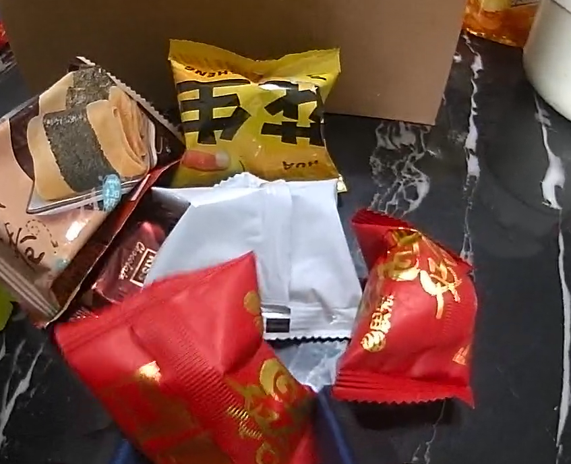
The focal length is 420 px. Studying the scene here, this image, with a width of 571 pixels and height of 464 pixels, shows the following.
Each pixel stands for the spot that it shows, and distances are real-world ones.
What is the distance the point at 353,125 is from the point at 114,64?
126 millimetres

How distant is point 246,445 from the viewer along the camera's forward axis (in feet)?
0.30

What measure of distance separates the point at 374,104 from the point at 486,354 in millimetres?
133

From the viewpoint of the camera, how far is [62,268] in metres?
0.12

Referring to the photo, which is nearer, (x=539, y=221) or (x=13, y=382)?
(x=13, y=382)

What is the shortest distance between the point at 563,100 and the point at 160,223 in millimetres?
268

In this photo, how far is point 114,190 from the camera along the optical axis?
5.54 inches

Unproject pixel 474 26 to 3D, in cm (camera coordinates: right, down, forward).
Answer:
(16.5, -17.9, 30.0)

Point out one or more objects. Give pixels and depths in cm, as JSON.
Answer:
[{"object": "white packet", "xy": [284, 245], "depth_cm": 13.4}, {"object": "larger red packet", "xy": [203, 400], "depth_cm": 8.7}, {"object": "open cardboard box", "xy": [209, 29], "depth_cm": 17.3}, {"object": "black marble table", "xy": [547, 299], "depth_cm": 15.2}, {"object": "brown seaweed-roll packet", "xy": [54, 184], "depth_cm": 12.6}, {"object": "yellow packet", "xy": [257, 123], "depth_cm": 15.5}]

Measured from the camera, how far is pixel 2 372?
12.2 cm

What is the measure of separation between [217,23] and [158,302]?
0.14 metres

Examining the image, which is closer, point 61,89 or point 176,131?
point 61,89

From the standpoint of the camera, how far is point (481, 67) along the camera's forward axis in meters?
0.27

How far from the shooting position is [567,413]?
12.2 cm

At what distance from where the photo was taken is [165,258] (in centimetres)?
12.3

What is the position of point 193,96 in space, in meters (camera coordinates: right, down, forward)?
(-0.034, -0.053, 0.152)

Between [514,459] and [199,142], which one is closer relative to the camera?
[514,459]

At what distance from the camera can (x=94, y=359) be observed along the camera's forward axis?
3.21 inches
